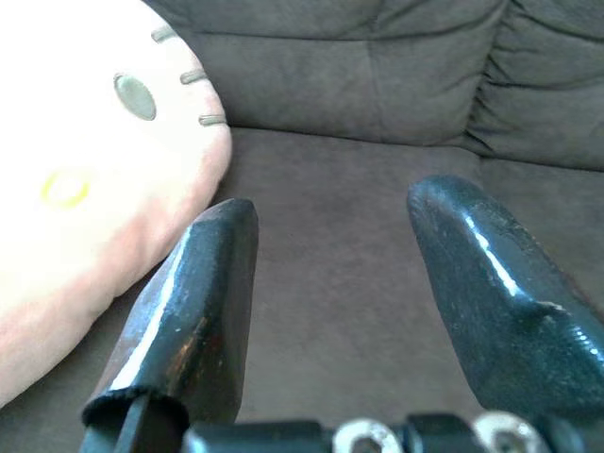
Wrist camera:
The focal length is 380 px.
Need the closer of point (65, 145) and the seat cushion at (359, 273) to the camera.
point (65, 145)
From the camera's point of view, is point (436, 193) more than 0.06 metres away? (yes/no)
yes
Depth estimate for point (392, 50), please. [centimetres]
44.0
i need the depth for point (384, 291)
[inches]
14.1
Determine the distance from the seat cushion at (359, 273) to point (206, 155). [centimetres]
19.7
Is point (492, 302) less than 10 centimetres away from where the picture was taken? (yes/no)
yes
